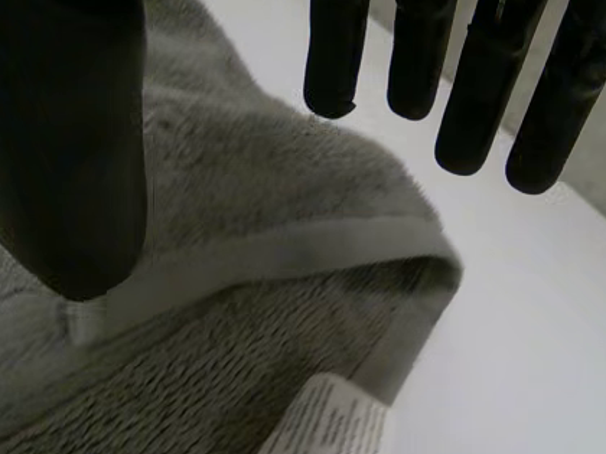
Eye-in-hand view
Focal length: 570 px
The estimated depth of the surface at column 497, row 443 from the camera is 10.1 inches.
The surface at column 544, row 365 appears at a camera distance of 12.2 inches.
From the viewpoint of this photo, the surface at column 510, row 117 is 25.0 inches away.
From the camera's viewpoint, the farther of the surface at column 479, row 227 and the surface at column 270, row 26 is the surface at column 270, row 26.
As far as I can tell, the surface at column 515, row 234 is 16.6 inches from the camera.
